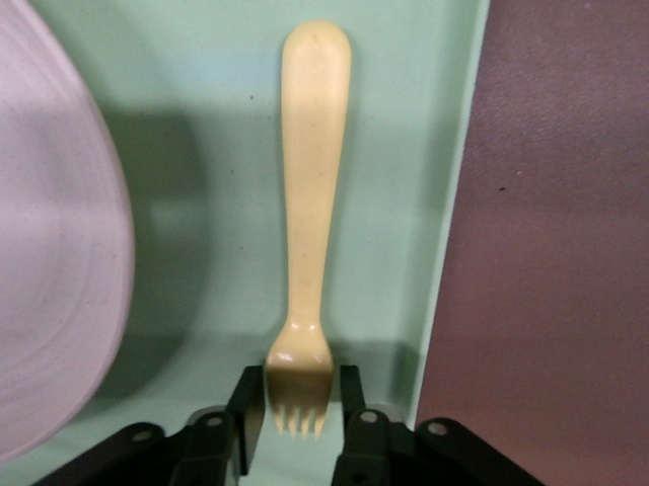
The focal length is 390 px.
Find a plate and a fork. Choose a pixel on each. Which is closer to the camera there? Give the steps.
Plate: at (66, 233), depth ~ 14.2 cm
Fork: at (316, 56), depth ~ 11.4 cm
Comparison: 11.4 < 14.2
Closer: fork
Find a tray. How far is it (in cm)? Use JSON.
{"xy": [181, 75], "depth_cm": 12.6}
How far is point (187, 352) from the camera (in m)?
0.157
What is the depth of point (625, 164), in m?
0.134
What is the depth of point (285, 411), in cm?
14.9
